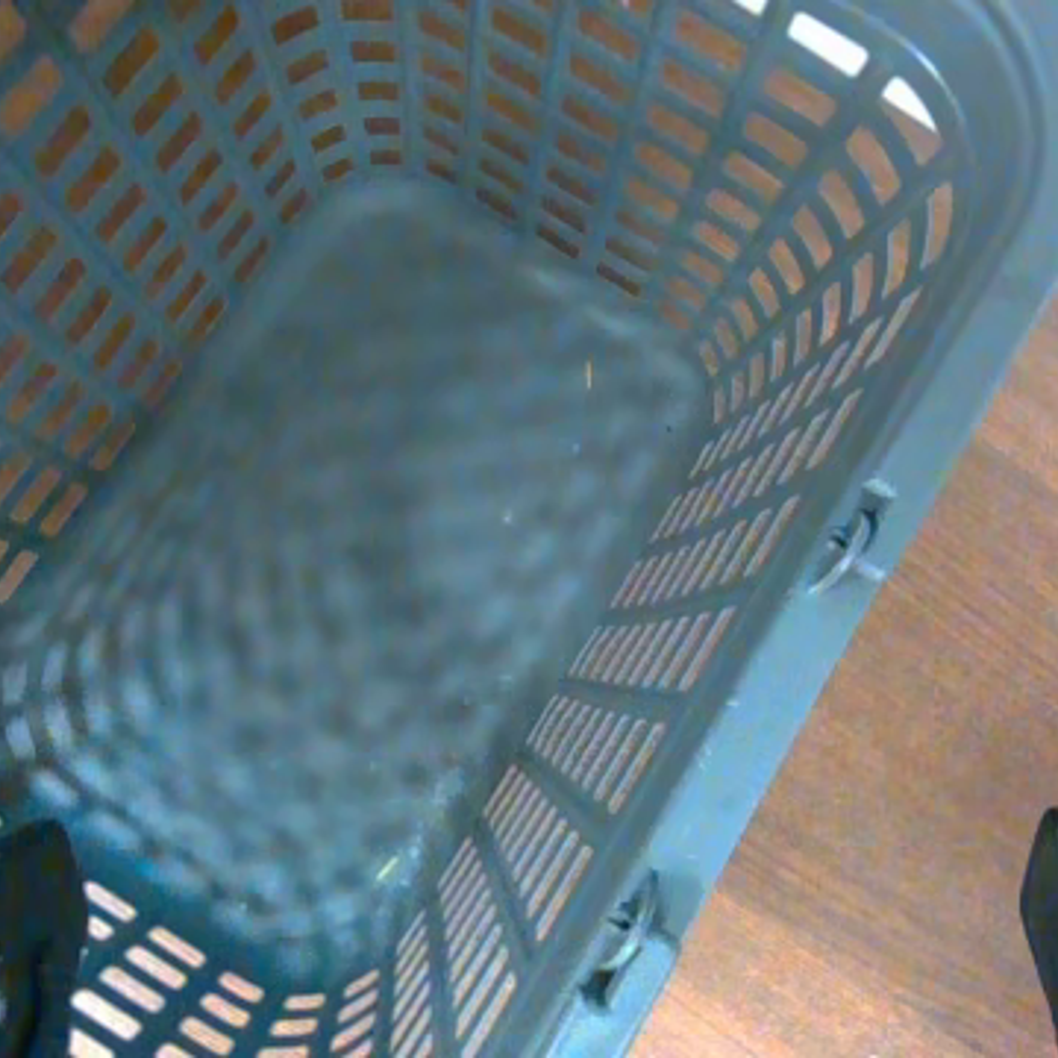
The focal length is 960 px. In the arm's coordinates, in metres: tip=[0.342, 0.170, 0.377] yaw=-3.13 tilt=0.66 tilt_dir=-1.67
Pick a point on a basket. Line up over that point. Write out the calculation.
Basket: pixel (301, 380)
Spot straight below the gripper: (496, 755)
Gap right in the image ≈ -0.103 m
Gap up in the image ≈ 0.184 m
Image right, in the arm's axes = (cos(yaw), sin(yaw)) = (cos(-3.13), sin(-3.13)) = (-1.000, -0.012)
Image up, in the arm's axes = (-sin(yaw), cos(yaw)) = (0.012, -1.000)
Move = gap right × image right + gap up × image up = -0.103 × (-1.000, -0.012) + 0.184 × (0.012, -1.000) = (0.105, -0.183) m
Goal = tip + move = (0.342, 0.170) + (0.105, -0.183) = (0.447, -0.013) m
Distance to move = √(0.105² + (-0.183)²) = 0.211 m
Lined up before moving (within 0.02 m)? 0.211 ≥ 0.02, so no
